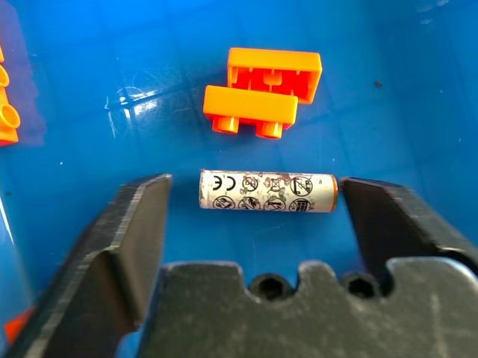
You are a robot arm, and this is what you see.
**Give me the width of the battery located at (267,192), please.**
13 mm

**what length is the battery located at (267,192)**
47 mm

